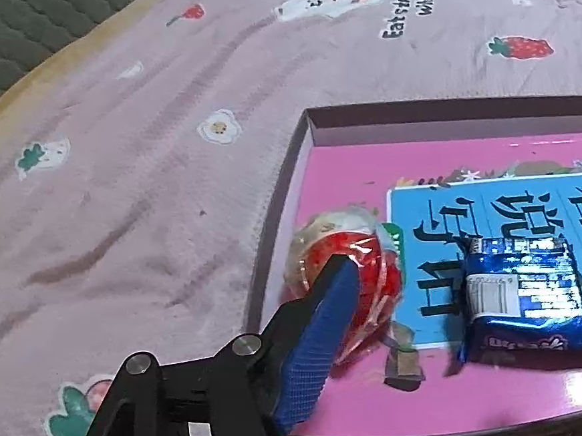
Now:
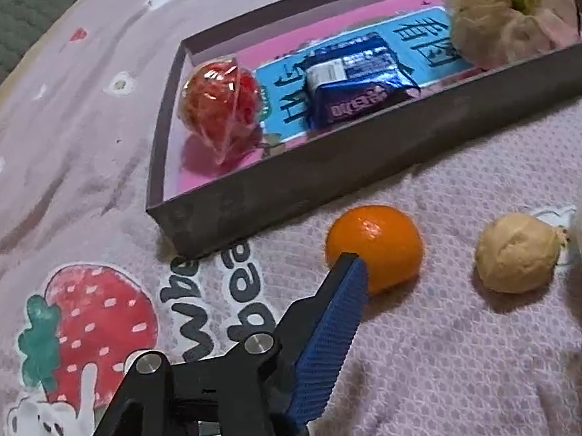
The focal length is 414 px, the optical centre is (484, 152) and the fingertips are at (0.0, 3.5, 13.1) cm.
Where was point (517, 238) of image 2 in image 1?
out of view
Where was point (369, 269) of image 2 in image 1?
out of view
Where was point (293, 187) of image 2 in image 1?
out of view
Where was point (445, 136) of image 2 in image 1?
out of view
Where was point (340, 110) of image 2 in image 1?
[500, 343]
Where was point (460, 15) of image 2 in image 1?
out of view
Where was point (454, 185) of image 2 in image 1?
out of view
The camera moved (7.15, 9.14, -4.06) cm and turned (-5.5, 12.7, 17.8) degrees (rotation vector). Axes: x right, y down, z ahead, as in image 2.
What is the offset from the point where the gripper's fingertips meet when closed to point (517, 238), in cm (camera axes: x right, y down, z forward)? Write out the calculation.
Match in image 1: out of view, so can't triangulate
Depth ≈ 15.1 cm
Right of the camera = (x - centre x) × depth / focal length = (517 - 484) × 15.1 / 414 = 1.2 cm
Down from the camera = (y - centre y) × depth / focal length = (238 - 152) × 15.1 / 414 = 3.1 cm
From the fingertips = (right, down, depth) - fingertips = (1.2, 3.1, 15.1) - (0.0, 3.5, 13.1) = (1.2, -0.4, 2.0) cm
Between the fingers? no
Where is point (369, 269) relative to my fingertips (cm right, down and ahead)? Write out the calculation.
Match in image 1: out of view, so can't triangulate
Depth ≈ 14.4 cm
Right of the camera ≈ -4.2 cm
Down from the camera ≈ 4.3 cm
From the fingertips = (right, down, depth) - fingertips = (-4.2, 4.3, 14.4) - (0.0, 3.5, 13.1) = (-4.2, 0.8, 1.3) cm
Between the fingers? maybe
